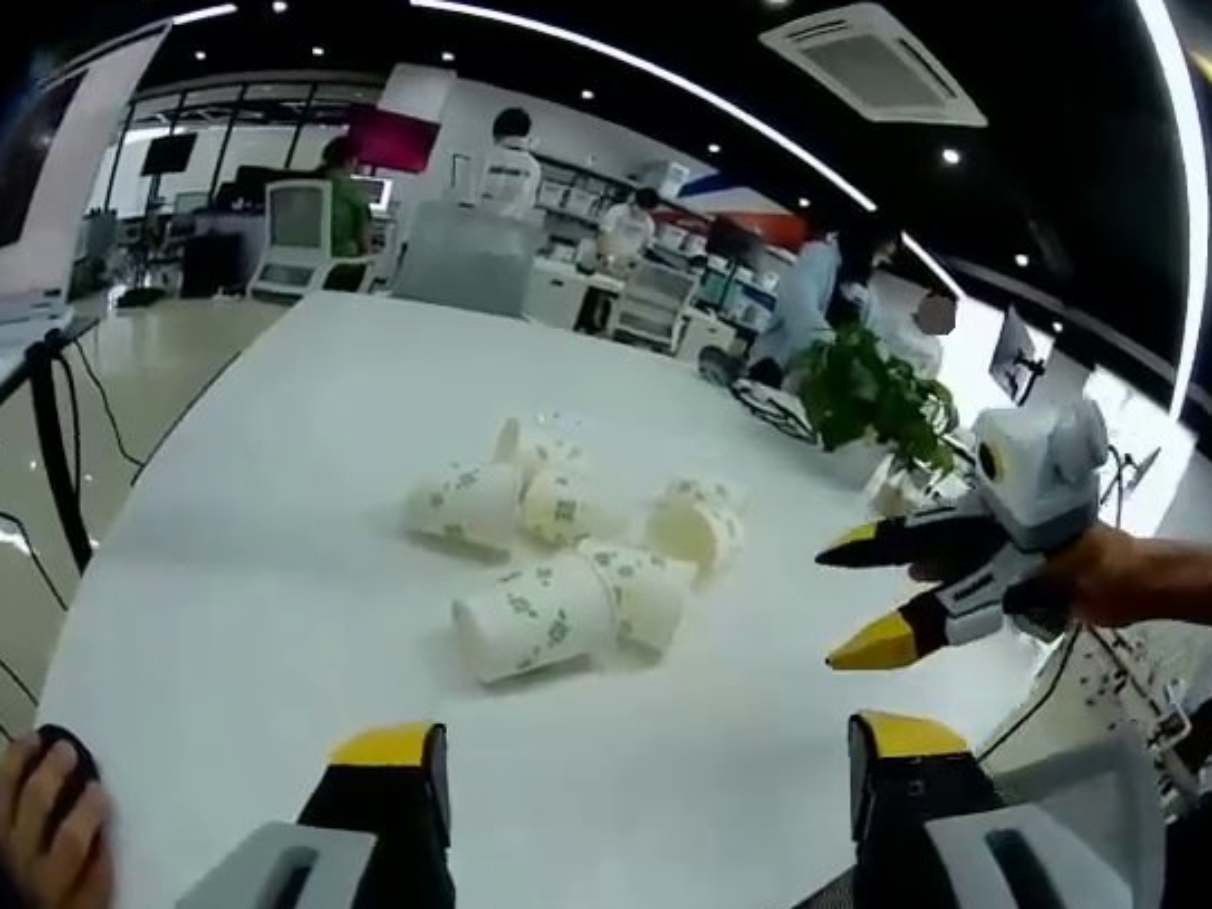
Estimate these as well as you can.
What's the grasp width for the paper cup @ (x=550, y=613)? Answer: 5.8 centimeters
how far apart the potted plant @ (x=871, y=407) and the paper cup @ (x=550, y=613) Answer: 76.3 centimeters
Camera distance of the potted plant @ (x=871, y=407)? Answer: 80.4 centimeters
